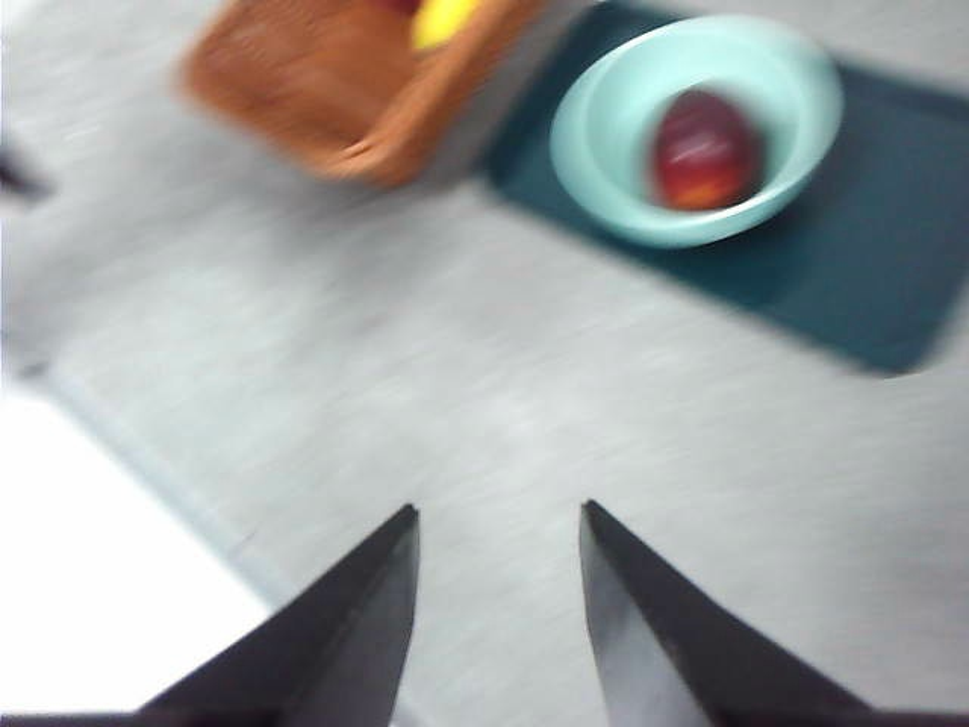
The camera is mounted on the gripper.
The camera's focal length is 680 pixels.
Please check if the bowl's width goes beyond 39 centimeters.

No.

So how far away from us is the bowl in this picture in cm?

37.1 centimeters.

